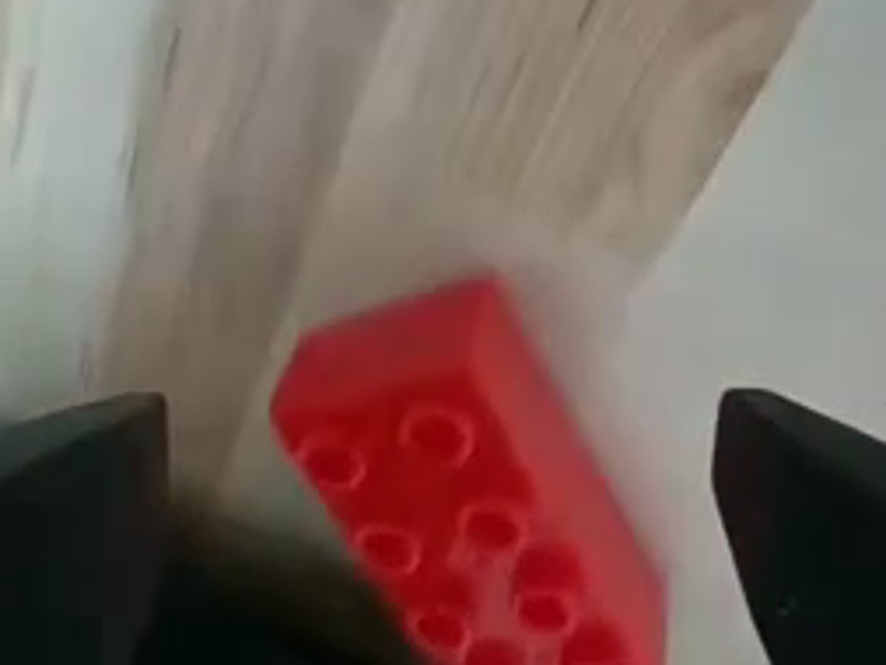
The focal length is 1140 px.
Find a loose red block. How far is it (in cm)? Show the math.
Location: (471, 505)
Endpoints: (365, 574), (590, 452)
Span in pixels = sqrt((590 - 365)**2 + (574 - 452)**2) = 256 px
Actual span ~ 3.6 cm
Depth = focal length * actual span / span in pixels = 1140 * 3.6 / 256 = 16.0 cm
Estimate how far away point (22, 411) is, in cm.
19.3
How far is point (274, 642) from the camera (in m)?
0.18
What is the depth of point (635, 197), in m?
0.14
